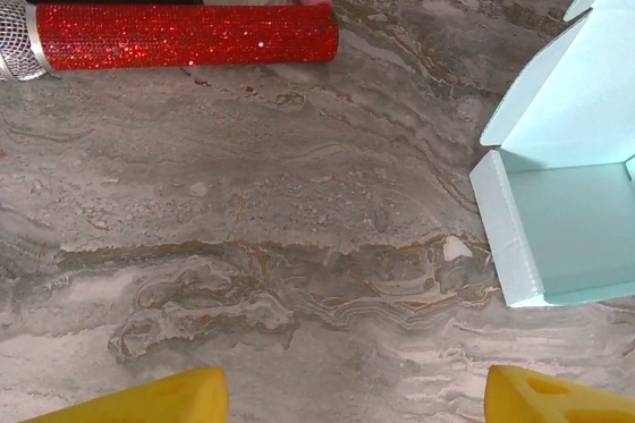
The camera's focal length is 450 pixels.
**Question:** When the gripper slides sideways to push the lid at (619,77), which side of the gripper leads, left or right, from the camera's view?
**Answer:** right

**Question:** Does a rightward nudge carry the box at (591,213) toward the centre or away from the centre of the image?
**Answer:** away from the centre

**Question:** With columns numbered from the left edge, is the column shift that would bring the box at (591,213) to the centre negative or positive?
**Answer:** negative

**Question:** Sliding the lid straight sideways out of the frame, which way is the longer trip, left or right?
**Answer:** left

